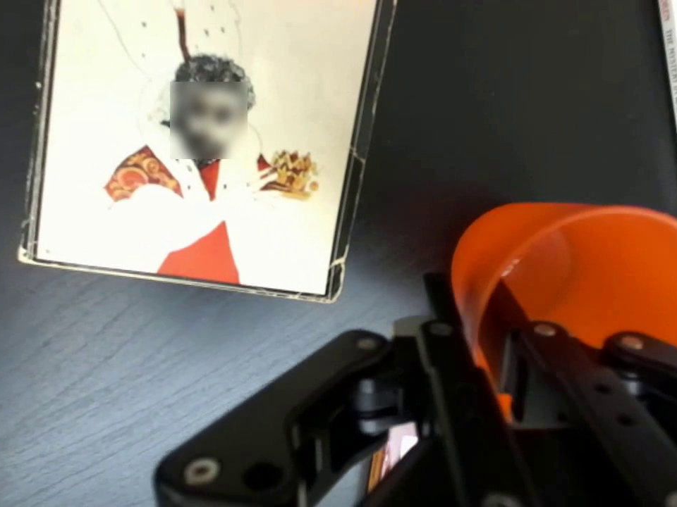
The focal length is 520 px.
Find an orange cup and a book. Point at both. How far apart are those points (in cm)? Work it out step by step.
Orange cup: at (607, 270), depth ≈ 19.6 cm
Book: at (209, 94), depth ≈ 18.5 cm
Difference in the image plane ≈ 16.0 cm
Depth difference = 19.6 - 18.5 = 1.1 cm
Total distance = √(difference in the image plane² + depth difference²) = √(16.0² + 1.1²) = 16.0 cm
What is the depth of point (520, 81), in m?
0.22
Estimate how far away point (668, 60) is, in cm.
24.0
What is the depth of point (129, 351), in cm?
20.0
